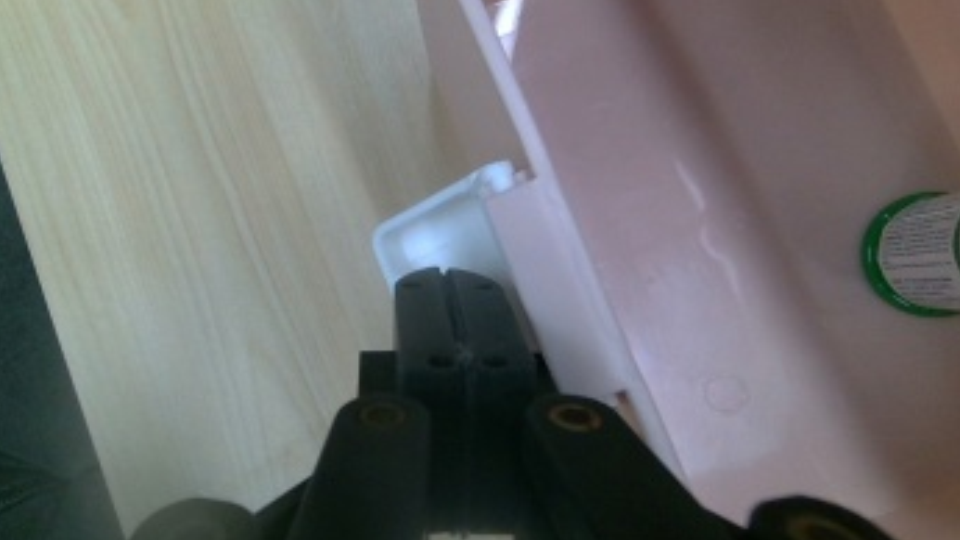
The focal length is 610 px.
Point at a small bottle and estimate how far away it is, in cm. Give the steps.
Location: (922, 240)
Edges: (922, 193), (922, 315)
Size in the image = 315 - 193 = 122 px
Actual size ≈ 3.8 cm
Depth = focal length · actual size / size in the image = 610 · 3.8 / 122 = 19.0 cm
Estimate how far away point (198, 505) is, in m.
0.06
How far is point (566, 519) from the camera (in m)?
0.06
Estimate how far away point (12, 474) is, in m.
0.32
